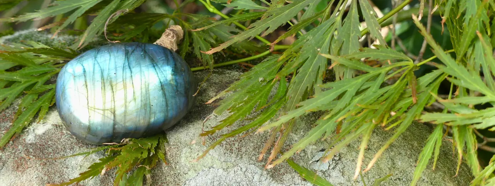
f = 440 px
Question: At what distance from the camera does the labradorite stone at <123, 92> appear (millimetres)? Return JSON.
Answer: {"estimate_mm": 170}

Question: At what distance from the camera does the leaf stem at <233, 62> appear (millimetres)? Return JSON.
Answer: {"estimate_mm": 211}

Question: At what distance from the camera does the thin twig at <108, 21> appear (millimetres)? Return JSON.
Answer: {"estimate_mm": 186}

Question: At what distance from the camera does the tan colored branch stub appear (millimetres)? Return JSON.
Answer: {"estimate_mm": 204}

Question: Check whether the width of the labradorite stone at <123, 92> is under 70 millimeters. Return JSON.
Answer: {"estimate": true}

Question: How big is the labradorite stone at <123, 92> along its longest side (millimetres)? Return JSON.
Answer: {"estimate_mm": 55}

